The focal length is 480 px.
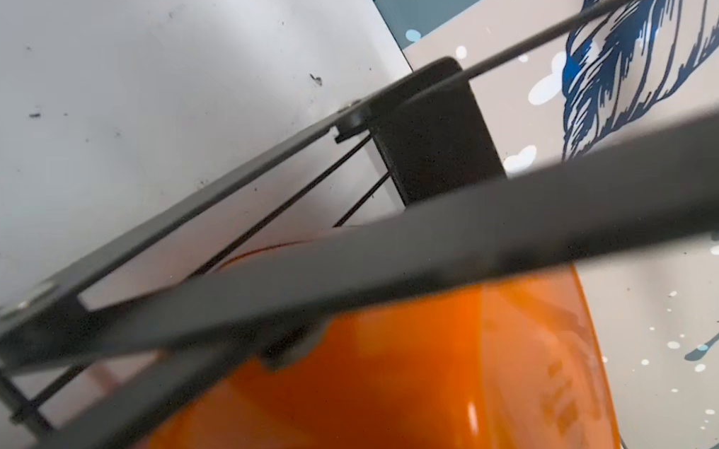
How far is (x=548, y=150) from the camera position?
13.81 inches

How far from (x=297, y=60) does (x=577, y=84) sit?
8.00 inches

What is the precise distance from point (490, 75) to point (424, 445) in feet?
0.991

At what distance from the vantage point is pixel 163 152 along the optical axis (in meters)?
0.164

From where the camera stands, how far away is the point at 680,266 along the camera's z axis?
14.52 inches

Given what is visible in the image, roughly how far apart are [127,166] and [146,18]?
50mm

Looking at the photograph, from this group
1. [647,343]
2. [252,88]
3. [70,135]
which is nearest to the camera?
[70,135]

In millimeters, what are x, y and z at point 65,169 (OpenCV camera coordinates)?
(-77, -14, 142)

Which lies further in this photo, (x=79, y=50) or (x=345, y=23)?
(x=345, y=23)

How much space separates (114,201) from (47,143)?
0.81 inches

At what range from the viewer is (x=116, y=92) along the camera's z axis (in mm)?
158

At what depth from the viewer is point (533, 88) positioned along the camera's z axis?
328 millimetres

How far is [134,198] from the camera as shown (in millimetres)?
154

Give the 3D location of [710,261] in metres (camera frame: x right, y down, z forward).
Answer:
(0.291, 0.029, 0.357)

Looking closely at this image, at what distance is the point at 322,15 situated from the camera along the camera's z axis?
245 mm

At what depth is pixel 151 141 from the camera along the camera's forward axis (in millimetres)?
162

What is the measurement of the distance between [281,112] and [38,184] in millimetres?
93

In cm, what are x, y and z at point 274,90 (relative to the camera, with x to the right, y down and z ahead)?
(-3.3, -5.2, 20.8)

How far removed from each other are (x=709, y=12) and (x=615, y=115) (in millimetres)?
79

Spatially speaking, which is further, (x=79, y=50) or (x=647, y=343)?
(x=647, y=343)

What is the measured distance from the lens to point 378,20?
28.5 centimetres

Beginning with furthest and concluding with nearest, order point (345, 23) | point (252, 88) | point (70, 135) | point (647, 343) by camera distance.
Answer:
1. point (647, 343)
2. point (345, 23)
3. point (252, 88)
4. point (70, 135)

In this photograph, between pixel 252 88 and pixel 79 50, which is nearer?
pixel 79 50
